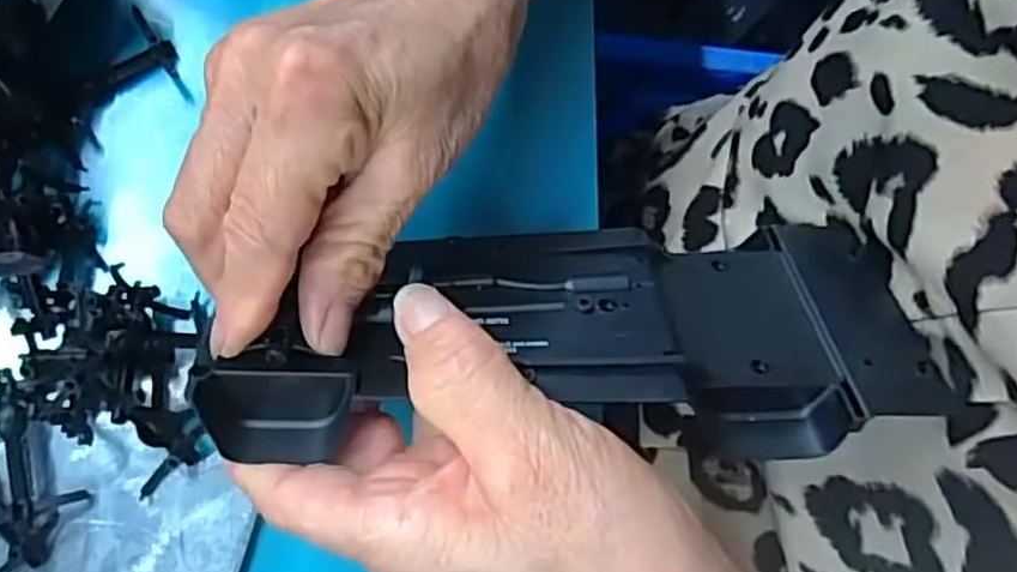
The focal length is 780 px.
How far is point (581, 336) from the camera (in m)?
0.206
